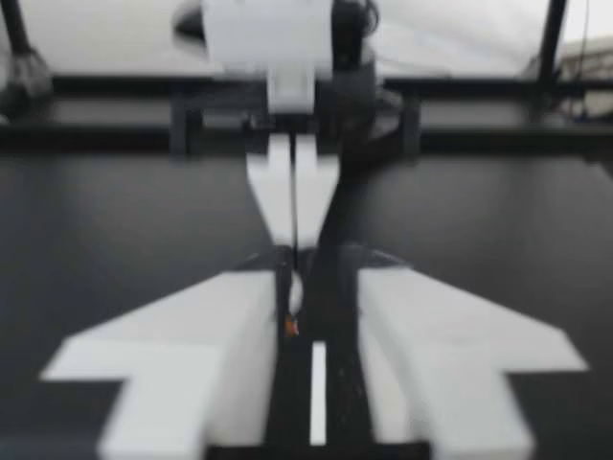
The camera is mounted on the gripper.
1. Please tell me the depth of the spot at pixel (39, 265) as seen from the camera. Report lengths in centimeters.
about 53.8 centimetres
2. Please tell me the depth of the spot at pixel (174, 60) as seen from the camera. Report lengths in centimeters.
about 93.3 centimetres
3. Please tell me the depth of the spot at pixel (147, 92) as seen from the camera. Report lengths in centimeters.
about 86.1 centimetres
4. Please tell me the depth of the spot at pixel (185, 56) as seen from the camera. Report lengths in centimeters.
about 93.1 centimetres
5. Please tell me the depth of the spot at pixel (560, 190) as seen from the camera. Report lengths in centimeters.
about 64.0 centimetres
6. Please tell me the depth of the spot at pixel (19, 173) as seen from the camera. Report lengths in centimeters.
about 67.2 centimetres
